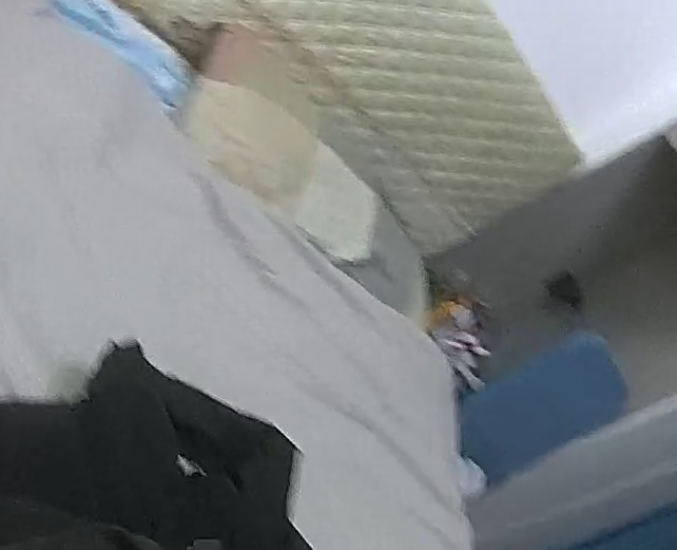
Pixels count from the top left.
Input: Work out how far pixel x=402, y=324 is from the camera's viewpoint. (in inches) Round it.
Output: about 45 inches
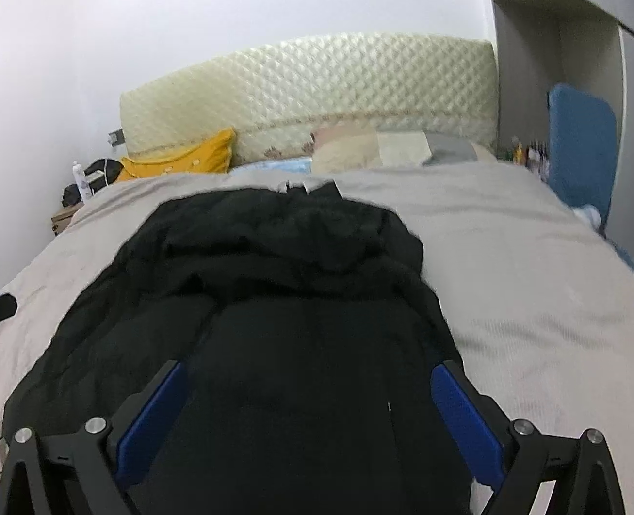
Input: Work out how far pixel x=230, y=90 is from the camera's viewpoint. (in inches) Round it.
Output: about 43 inches
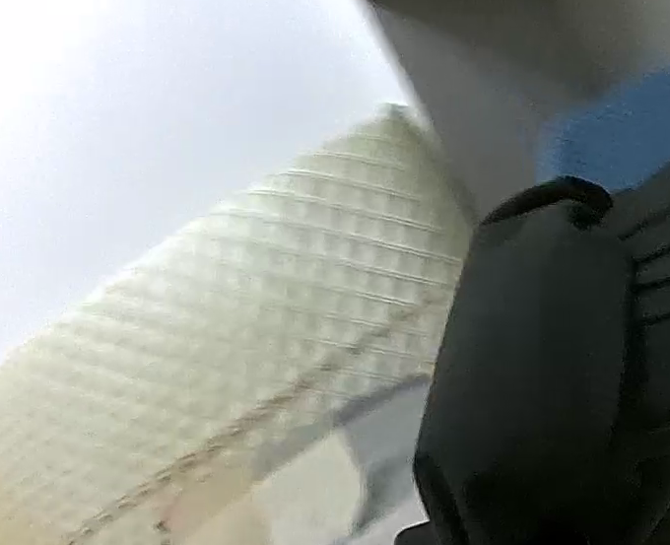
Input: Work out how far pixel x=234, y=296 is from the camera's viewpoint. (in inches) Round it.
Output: about 43 inches
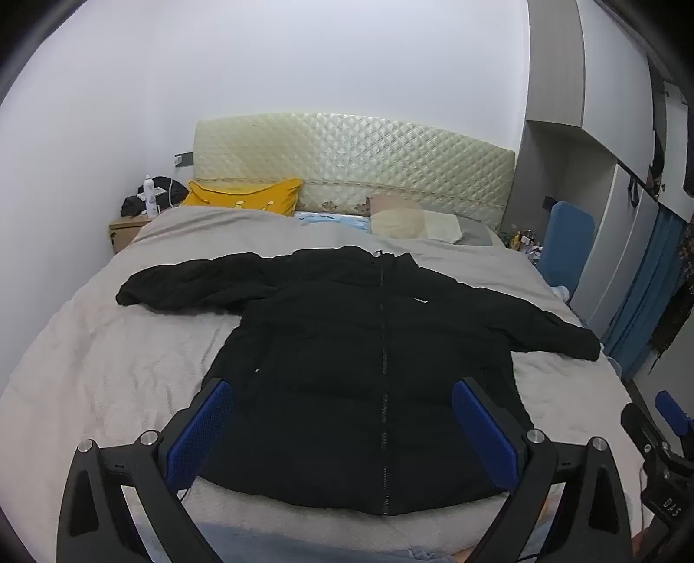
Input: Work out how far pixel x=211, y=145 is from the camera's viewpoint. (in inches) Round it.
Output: about 44 inches
